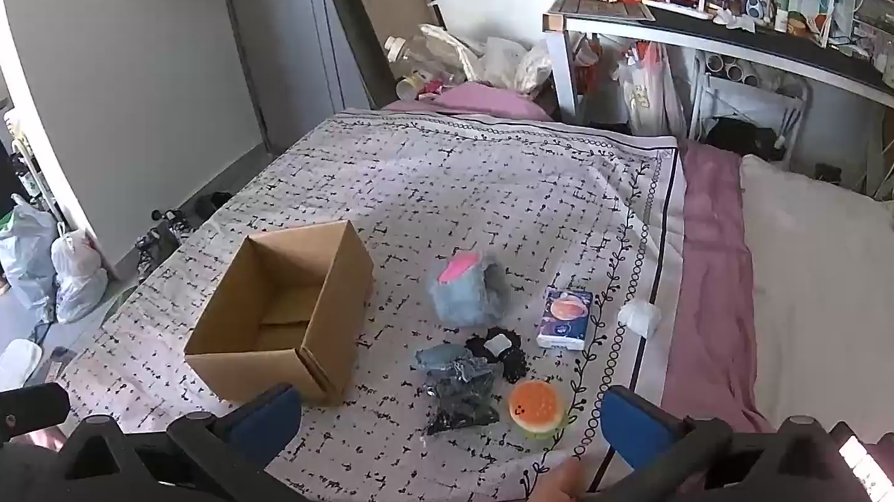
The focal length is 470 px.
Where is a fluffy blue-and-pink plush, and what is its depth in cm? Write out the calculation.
Pixel: (467, 288)
Opposite edges: (433, 304), (506, 282)
Span in pixels = √((506 - 433)² + (304 - 282)²) = 76 px
Actual span ≈ 8.4 cm
Distance = focal length · actual span / span in pixels = 470 · 8.4 / 76 = 51.9 cm
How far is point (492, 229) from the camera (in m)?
0.638
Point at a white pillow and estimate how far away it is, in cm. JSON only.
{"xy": [822, 288], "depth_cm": 49.7}
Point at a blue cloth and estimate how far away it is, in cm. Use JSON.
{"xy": [445, 359], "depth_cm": 44.7}
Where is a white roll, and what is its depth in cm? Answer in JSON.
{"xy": [638, 317], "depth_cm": 47.3}
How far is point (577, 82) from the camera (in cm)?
99.7
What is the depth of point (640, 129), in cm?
108.7
